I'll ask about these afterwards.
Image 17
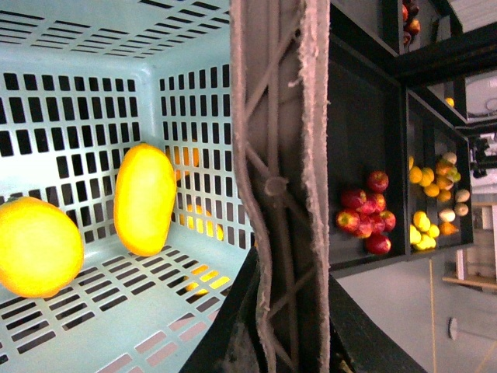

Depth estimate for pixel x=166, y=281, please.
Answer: approximately 11 inches
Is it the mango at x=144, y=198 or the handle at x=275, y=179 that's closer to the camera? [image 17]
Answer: the handle
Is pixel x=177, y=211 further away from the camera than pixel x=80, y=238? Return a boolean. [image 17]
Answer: true
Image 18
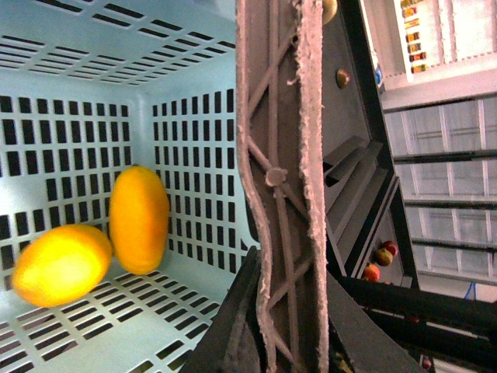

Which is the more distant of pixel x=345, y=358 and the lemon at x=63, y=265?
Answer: the lemon at x=63, y=265
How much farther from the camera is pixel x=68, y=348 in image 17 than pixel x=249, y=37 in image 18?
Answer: 6 inches
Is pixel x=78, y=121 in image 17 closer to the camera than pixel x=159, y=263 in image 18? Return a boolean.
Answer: true
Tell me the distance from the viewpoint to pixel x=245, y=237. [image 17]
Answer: approximately 12 inches
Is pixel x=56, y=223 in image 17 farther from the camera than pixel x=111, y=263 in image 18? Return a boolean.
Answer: false
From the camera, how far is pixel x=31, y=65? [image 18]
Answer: approximately 10 inches
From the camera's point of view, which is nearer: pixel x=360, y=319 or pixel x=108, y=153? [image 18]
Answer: pixel x=360, y=319
